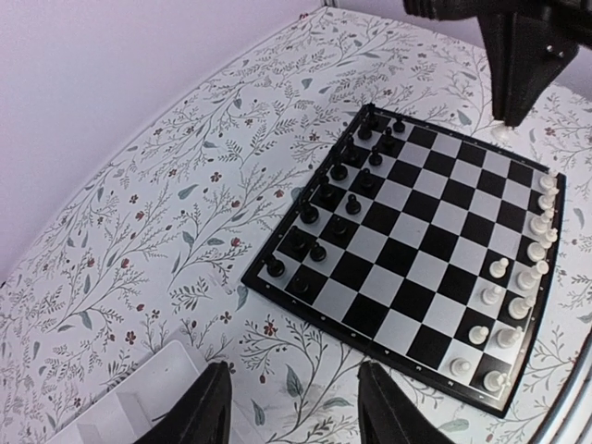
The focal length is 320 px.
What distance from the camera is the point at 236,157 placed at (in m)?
0.427

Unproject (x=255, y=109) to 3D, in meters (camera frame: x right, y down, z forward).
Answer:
(-0.059, -0.169, 0.474)

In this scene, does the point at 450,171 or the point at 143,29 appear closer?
the point at 450,171

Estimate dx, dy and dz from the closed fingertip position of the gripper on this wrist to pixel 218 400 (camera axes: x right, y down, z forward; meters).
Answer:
(-0.023, 0.003, -0.011)

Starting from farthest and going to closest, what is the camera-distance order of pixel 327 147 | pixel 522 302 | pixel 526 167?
pixel 327 147, pixel 526 167, pixel 522 302

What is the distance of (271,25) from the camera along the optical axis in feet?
2.044

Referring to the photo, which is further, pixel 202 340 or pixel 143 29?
pixel 143 29

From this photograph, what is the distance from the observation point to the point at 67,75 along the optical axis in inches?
15.46

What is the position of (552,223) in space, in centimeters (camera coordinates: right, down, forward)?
(27.4, 0.6, 25.7)

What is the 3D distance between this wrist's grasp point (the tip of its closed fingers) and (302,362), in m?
0.196

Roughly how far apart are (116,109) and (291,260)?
441mm

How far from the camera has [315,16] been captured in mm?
622

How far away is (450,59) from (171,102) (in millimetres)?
521

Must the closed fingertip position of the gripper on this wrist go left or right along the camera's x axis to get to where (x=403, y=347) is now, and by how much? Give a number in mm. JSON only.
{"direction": "right", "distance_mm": 93}

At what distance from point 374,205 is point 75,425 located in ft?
1.378

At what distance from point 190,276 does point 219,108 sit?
0.962 feet

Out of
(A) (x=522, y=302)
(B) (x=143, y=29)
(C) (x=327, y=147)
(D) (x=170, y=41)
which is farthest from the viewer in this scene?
(D) (x=170, y=41)

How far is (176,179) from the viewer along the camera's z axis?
1.427 ft

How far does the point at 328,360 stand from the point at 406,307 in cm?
8.5

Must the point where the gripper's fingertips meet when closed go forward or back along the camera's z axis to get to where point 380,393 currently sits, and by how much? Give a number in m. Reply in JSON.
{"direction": "back", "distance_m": 0.021}

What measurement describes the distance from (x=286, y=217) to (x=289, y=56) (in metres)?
0.361

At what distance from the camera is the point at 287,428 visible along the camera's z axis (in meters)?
0.241

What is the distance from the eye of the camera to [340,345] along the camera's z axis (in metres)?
0.272

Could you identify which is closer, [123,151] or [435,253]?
[435,253]

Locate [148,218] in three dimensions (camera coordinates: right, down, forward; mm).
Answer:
(-203, 2, 411)

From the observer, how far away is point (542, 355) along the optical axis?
0.212 meters

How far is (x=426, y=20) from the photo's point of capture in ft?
1.688
